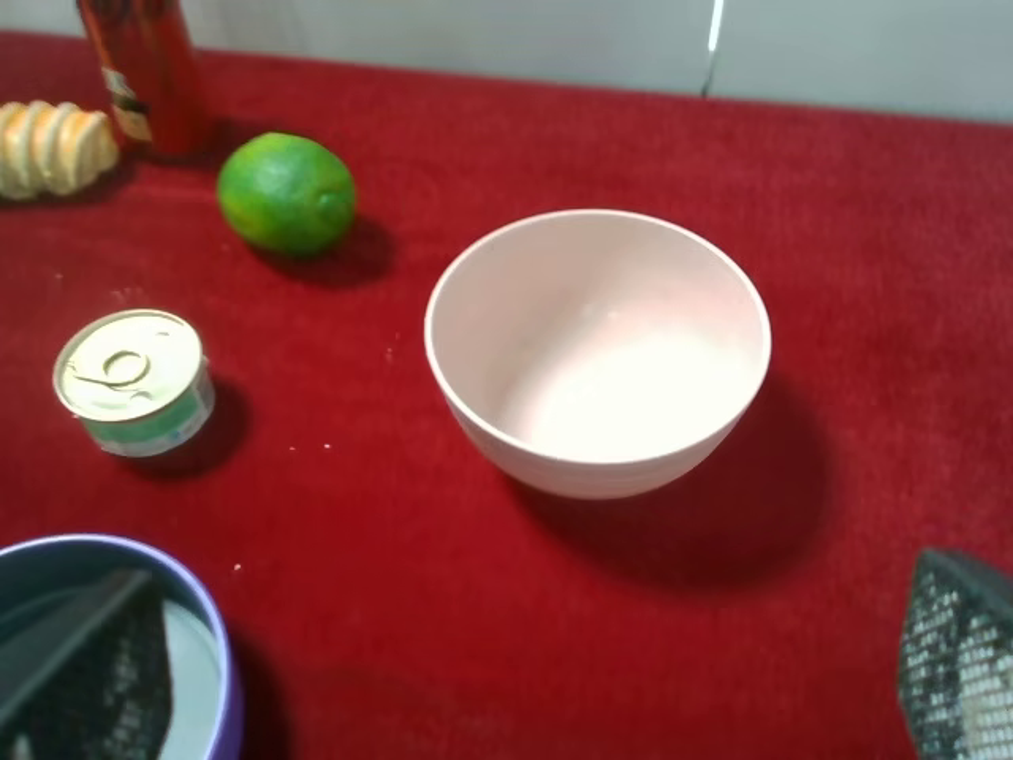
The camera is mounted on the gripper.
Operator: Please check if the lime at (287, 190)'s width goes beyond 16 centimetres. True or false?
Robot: False.
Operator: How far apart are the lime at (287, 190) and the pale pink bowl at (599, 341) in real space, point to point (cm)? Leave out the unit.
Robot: 17.9
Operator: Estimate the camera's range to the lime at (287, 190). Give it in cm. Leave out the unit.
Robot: 50.2
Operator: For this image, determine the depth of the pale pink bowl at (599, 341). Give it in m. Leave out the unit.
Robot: 0.486
